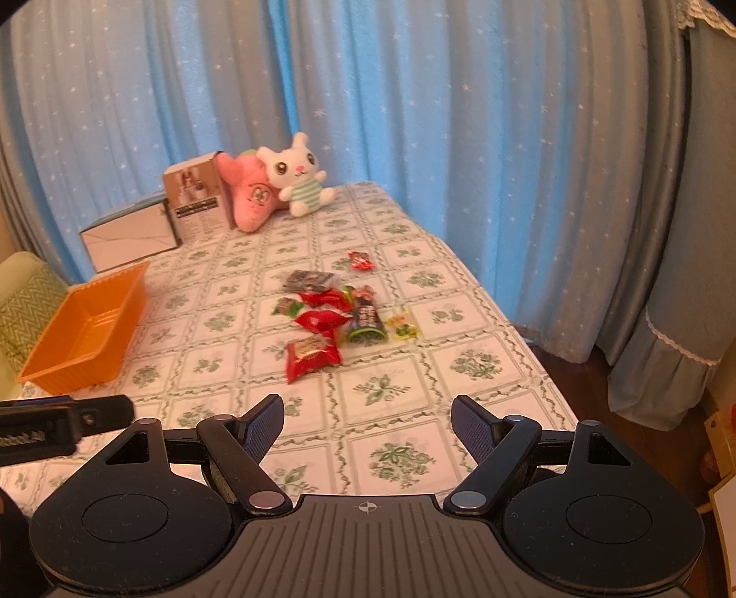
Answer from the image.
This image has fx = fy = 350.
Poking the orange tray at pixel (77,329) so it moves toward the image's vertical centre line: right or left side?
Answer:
Left
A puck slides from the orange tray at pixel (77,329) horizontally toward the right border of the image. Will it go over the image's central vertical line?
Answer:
Yes
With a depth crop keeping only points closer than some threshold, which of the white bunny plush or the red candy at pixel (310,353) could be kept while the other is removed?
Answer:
The red candy
